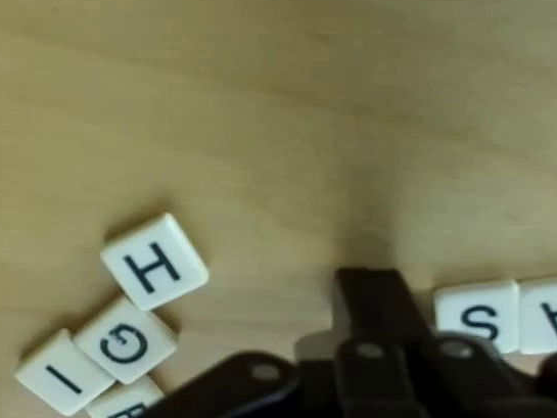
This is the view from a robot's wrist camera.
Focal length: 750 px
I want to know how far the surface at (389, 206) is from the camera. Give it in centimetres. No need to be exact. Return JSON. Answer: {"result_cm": 17}
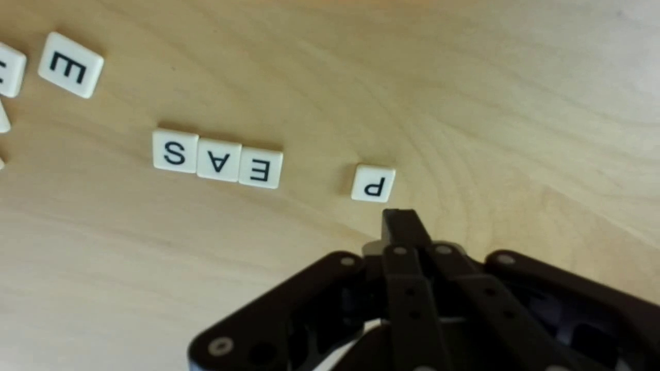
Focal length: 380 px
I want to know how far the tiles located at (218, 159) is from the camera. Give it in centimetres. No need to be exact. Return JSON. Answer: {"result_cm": 17}
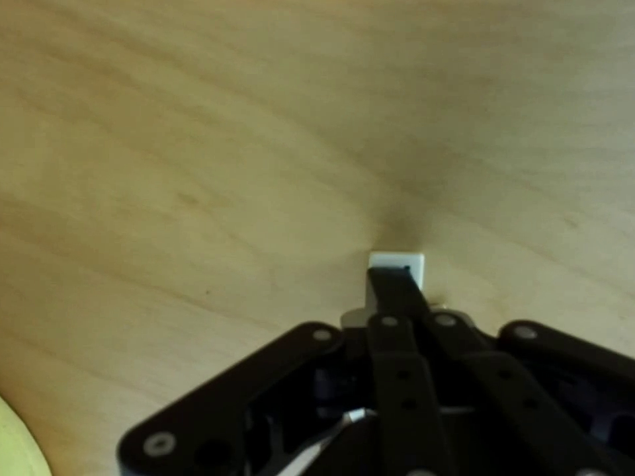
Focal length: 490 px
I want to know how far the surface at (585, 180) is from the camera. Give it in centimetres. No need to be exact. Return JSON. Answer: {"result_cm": 16}
